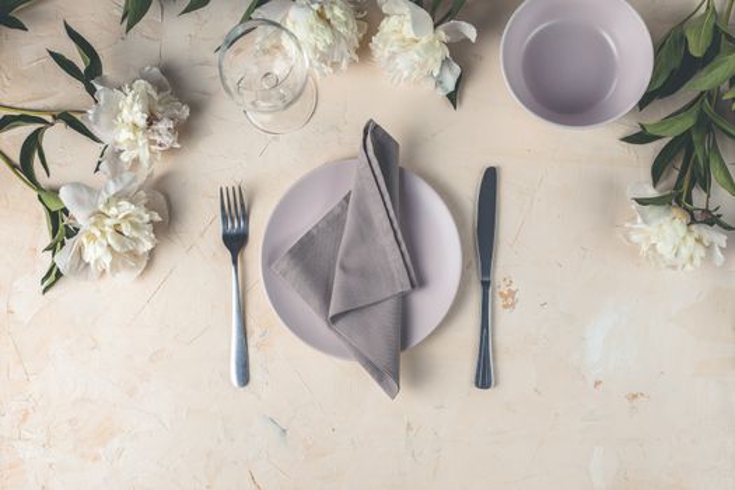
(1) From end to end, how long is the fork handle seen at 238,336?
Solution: around 131 mm
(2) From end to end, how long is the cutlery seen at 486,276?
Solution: around 221 mm
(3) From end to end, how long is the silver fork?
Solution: around 200 mm
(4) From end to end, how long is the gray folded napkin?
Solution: around 253 mm
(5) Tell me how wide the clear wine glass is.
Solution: around 84 mm
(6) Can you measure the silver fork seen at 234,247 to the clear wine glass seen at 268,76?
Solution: around 174 mm
